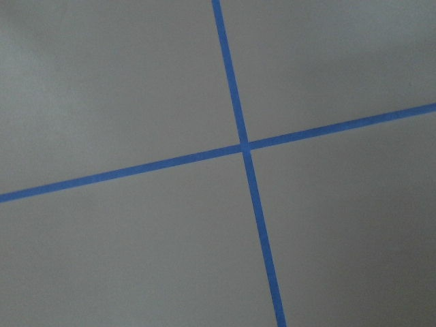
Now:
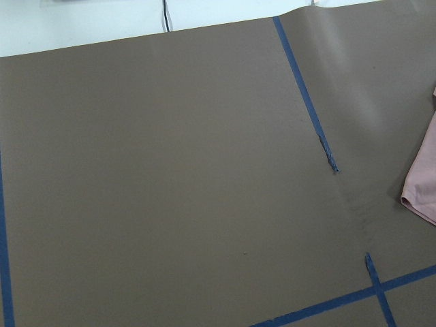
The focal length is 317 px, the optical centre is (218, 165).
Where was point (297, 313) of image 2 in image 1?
out of view
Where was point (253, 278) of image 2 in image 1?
out of view
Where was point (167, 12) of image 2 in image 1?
out of view
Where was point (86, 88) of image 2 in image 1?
out of view
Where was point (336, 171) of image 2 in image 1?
out of view
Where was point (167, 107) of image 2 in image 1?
out of view
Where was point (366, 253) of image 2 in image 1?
out of view
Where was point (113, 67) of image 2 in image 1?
out of view
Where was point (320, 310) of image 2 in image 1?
out of view
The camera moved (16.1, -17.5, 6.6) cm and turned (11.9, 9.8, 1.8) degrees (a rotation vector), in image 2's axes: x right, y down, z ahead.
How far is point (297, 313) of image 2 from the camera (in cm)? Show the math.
Match in image 1: out of view, so can't triangulate
Depth ≈ 35.6 cm
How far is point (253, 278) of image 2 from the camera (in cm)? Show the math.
Match in image 1: out of view, so can't triangulate
Depth ≈ 36.4 cm
